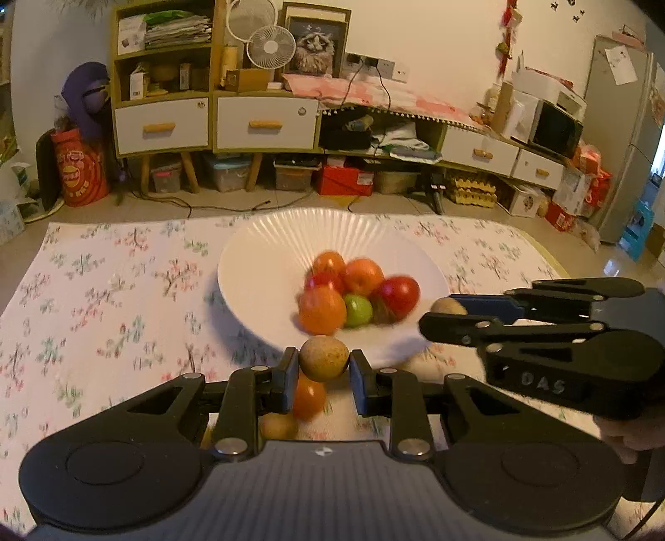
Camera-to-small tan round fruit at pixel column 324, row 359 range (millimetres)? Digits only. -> 143
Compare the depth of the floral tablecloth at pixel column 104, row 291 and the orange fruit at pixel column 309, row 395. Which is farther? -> floral tablecloth
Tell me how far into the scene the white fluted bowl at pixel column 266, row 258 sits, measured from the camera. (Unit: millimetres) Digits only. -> 296
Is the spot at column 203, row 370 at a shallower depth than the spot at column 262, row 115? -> yes
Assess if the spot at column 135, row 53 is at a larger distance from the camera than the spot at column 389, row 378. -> yes
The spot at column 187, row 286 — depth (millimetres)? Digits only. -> 286
